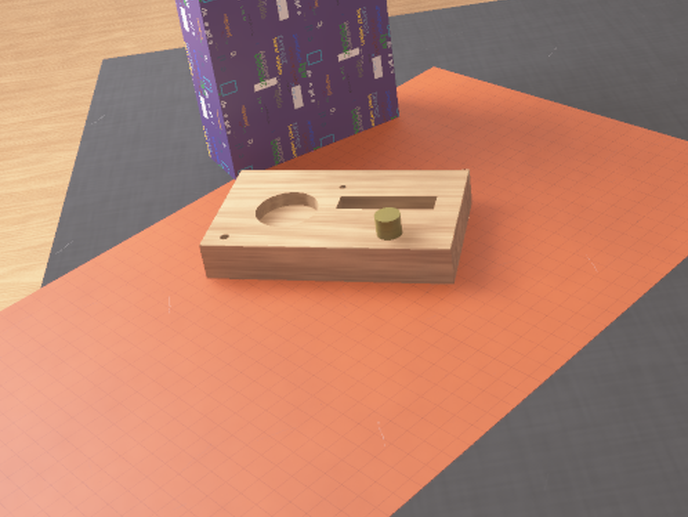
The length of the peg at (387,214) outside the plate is 1.4 centimeters.
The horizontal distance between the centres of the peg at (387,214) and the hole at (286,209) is 8.0 centimeters.
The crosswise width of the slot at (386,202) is 1.6 centimeters.
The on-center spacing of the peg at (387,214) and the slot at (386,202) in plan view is 3.7 centimeters.
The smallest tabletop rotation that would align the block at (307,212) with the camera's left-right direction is 12°.
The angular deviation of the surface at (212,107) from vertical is 0°.
